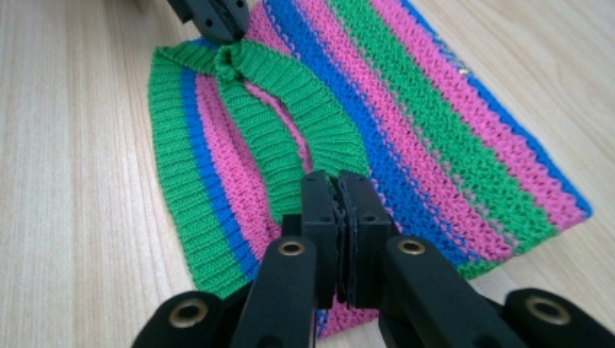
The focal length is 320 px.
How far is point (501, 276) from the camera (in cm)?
12.8
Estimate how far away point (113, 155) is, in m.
0.142
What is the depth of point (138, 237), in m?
0.125
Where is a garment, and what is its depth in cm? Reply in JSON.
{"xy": [343, 90], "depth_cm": 14.0}
